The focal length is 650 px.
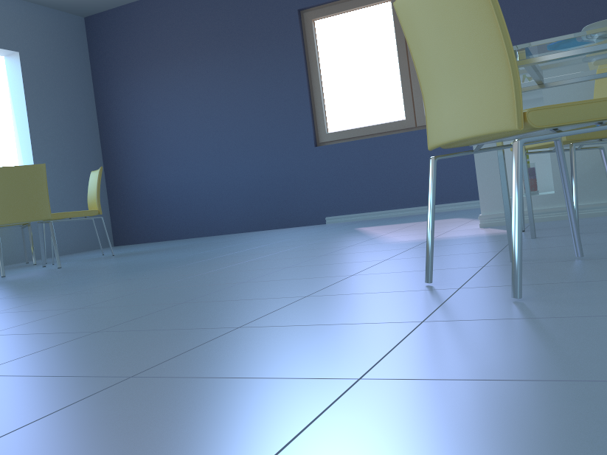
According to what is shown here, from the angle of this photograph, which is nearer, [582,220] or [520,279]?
[520,279]

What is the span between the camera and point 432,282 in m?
1.68

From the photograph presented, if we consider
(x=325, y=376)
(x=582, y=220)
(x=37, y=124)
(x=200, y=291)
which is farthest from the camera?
(x=37, y=124)

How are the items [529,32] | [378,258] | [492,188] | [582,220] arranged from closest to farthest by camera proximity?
[378,258] → [582,220] → [492,188] → [529,32]

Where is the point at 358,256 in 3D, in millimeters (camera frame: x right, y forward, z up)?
(214, 2559, -114)

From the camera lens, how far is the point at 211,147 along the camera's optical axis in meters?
6.43

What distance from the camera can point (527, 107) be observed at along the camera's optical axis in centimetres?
349

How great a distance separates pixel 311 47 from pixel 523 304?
5044 mm

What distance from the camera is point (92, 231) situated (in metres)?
6.75

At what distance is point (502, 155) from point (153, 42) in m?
5.44

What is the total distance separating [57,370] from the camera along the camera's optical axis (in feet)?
3.80

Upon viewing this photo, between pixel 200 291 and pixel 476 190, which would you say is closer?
pixel 200 291

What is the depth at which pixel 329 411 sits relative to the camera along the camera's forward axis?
77 centimetres

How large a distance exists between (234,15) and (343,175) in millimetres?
1882

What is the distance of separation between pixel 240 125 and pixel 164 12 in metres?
1.45

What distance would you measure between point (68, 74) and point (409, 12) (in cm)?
587

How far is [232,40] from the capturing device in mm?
6225

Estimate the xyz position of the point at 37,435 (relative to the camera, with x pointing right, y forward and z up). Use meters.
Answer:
(-0.33, 0.80, -0.26)

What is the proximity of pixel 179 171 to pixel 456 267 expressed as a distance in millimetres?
5041

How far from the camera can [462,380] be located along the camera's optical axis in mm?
827

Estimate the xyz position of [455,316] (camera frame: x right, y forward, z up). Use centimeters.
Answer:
(28, 122, -16)

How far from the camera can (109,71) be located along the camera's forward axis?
22.5ft

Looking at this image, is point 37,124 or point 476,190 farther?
point 37,124
